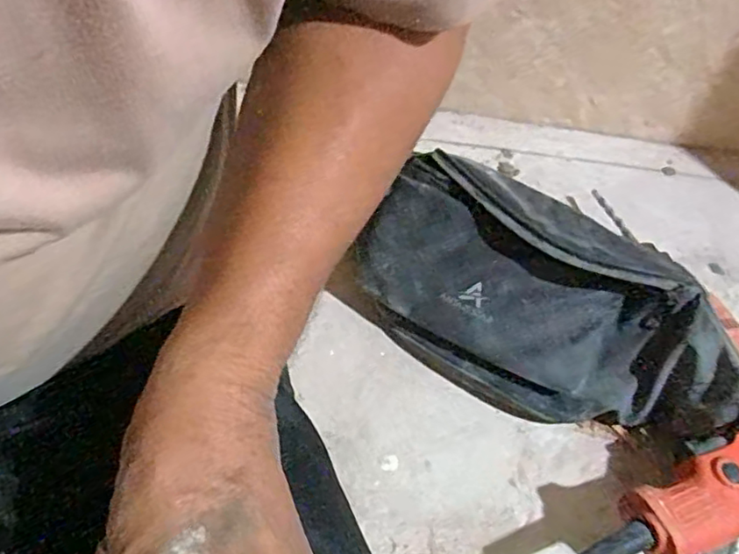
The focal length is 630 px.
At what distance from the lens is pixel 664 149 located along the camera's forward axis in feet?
2.145

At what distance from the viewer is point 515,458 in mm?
466

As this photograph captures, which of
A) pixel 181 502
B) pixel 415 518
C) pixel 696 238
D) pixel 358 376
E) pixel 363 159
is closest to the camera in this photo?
pixel 181 502

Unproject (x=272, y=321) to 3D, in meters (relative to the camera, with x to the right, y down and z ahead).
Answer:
(-0.038, 0.017, 0.239)

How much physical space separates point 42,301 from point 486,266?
0.307 m

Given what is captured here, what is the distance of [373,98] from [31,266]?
0.158 m

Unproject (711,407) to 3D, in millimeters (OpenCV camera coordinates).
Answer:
(232, 89, 432)

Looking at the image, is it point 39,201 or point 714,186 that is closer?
point 39,201

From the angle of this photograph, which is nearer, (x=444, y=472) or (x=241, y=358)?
(x=241, y=358)

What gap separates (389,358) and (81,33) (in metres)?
0.376

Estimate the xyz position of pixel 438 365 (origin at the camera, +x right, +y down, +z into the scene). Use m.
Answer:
(0.054, 0.070, 0.497)

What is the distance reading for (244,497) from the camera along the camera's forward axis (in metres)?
0.202

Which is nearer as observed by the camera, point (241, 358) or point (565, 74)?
point (241, 358)

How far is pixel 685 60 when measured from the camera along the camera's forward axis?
583mm

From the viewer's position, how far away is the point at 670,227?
24.04 inches

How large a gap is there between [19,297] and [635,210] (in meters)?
0.550

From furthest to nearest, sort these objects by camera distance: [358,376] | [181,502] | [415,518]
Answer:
1. [358,376]
2. [415,518]
3. [181,502]

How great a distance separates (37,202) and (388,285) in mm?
315

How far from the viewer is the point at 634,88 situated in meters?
0.614

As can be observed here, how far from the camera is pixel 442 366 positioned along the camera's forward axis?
496 mm

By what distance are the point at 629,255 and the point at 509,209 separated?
0.091m

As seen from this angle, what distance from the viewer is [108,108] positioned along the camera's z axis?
19.1cm

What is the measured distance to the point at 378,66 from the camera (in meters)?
0.282
